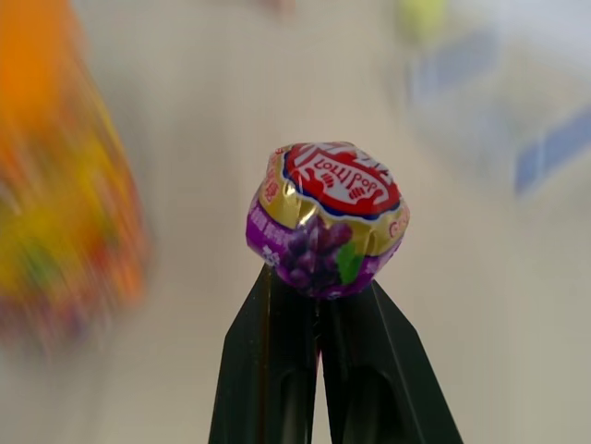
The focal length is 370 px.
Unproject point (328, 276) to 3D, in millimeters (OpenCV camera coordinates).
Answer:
(7, 10, 64)

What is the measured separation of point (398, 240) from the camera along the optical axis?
7.0cm

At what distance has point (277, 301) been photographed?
0.233 ft

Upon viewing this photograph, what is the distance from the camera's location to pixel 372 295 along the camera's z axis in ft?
0.238

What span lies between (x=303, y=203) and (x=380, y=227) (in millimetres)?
14

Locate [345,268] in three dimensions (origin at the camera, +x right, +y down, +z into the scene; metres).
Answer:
(0.010, 0.009, 0.064)

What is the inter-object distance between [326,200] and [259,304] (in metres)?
0.025

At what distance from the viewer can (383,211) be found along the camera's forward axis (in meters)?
0.066

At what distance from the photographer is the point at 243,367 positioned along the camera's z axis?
0.199 ft

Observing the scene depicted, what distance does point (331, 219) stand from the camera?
63 millimetres

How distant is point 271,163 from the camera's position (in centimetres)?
7.8

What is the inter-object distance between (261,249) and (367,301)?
0.023m

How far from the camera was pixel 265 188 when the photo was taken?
0.240 feet

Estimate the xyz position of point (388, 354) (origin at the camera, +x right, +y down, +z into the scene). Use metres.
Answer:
(0.017, 0.023, 0.062)

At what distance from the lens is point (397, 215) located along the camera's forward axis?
0.069 meters
